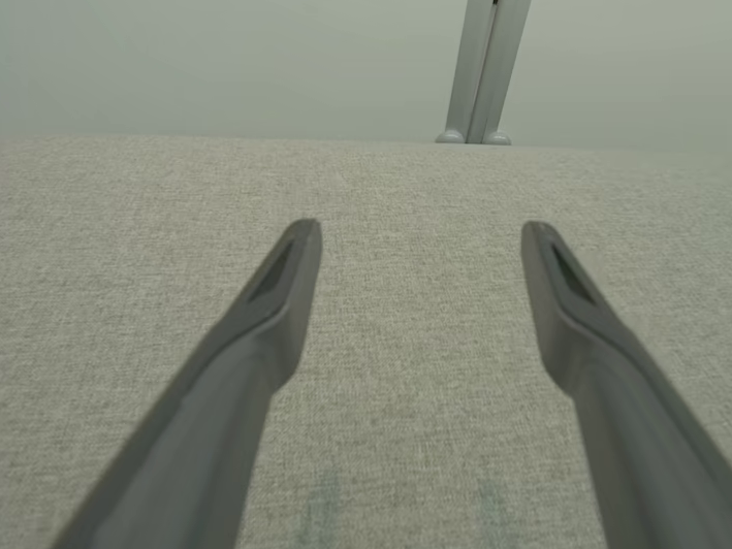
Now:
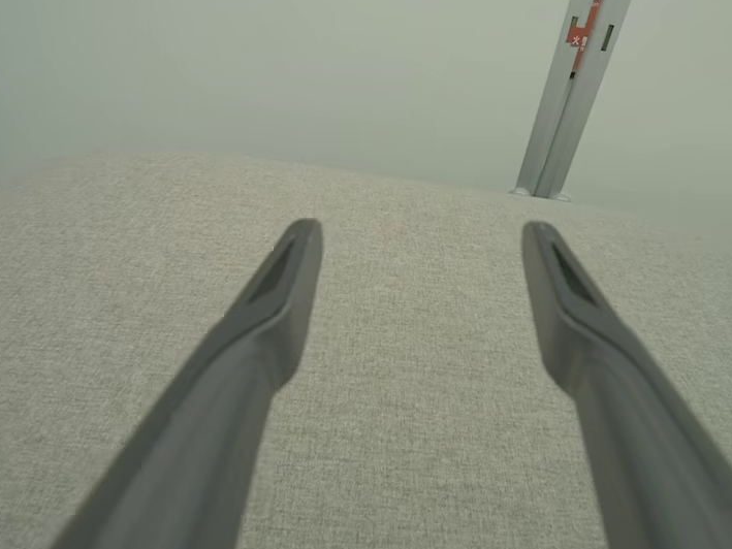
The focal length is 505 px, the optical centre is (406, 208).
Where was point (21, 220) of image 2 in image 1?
out of view
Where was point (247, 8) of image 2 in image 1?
out of view
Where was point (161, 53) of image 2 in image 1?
out of view
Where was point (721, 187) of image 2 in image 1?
[670, 105]
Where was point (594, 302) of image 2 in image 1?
on the gripper
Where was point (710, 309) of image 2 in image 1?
[725, 282]
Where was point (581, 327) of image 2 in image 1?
on the gripper
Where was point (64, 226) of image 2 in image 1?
out of view
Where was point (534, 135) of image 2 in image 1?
[459, 65]
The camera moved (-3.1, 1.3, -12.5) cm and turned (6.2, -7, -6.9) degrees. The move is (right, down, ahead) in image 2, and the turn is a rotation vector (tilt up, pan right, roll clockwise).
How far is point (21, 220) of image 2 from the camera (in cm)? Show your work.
Match in image 1: out of view, so can't triangulate
Estimated depth ≈ 33.5 cm
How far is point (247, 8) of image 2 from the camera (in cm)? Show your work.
Match in image 1: out of view, so can't triangulate
Estimated depth ≈ 67.4 cm
